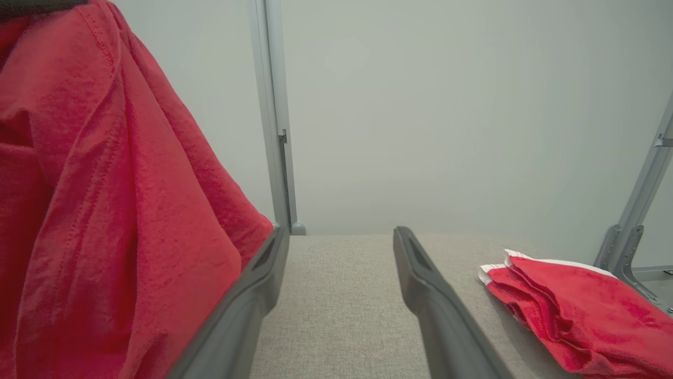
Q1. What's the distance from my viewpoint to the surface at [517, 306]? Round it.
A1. That's 23 cm.

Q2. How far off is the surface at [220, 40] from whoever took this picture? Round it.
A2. It's 57 cm away.

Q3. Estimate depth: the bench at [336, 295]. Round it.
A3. About 28 cm.

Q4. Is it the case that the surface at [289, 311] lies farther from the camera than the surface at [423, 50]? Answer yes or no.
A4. No

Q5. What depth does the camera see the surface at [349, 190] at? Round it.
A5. Somewhere near 70 cm.

